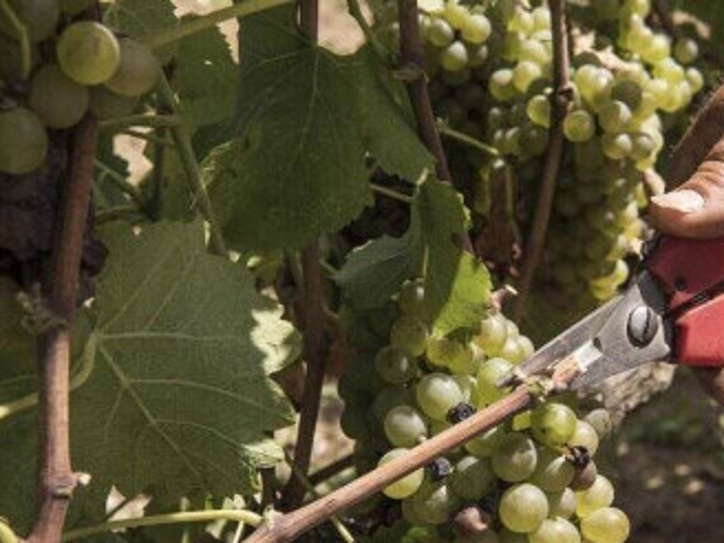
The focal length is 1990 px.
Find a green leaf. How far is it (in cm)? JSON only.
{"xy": [290, 140], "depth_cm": 73.0}
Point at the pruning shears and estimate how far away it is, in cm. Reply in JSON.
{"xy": [687, 305], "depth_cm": 74.1}
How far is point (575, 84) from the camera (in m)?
0.853
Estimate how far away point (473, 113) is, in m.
0.890
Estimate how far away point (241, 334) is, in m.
0.671
